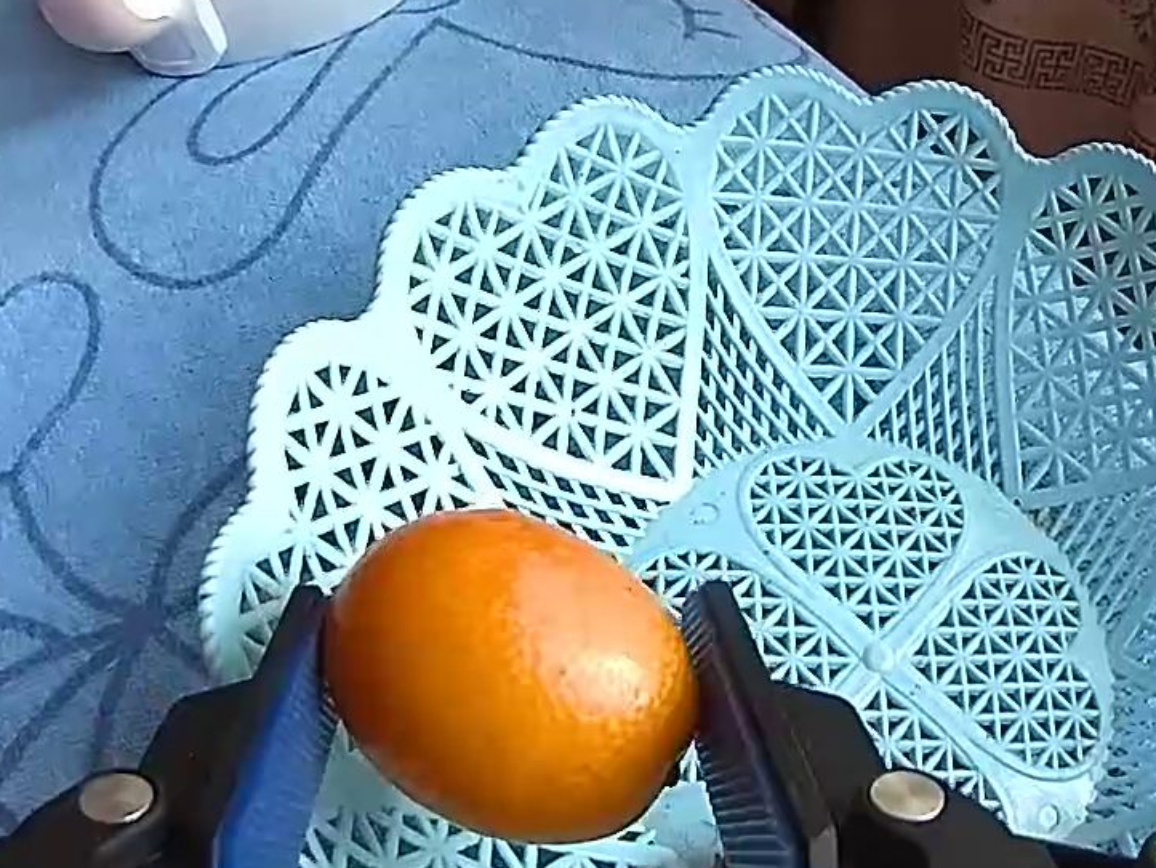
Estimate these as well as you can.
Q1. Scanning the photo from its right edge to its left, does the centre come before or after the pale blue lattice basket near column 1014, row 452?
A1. after

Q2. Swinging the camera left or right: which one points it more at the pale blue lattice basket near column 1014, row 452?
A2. right

